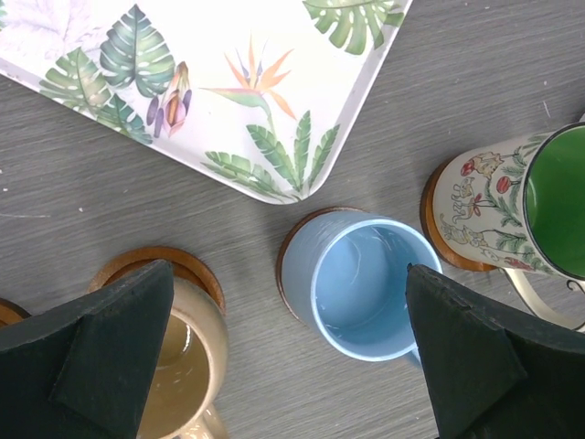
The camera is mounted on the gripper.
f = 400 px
how far is the point at <47, 123> from the point at <558, 37> in real life
(in cm) No need to be exact. Answer in a sentence.
=> That's roughly 46 cm.
Camera distance of the point at <132, 163> (cm)? No need to be exact. Tell me briefly.
=> Roughly 31 cm from the viewpoint.
When you look at this picture and think about how far things are from the camera, which would you say is nearer, the point at <558, 37> or the point at <252, 32>? Answer in a sentence.
=> The point at <252, 32> is closest.
Where along the depth axis is the point at <574, 36>, counting from the camera (cm)? No need to be exact. Tell me briefly.
=> Close to 38 cm.
what depth is the point at <104, 64> at
(in cm) No need to be exact. Tell me briefly.
=> Around 30 cm.
how far away is the point at <47, 123> from the camera in this shot
(in cm) No need to be exact. Tell me briefly.
=> Looks like 30 cm.
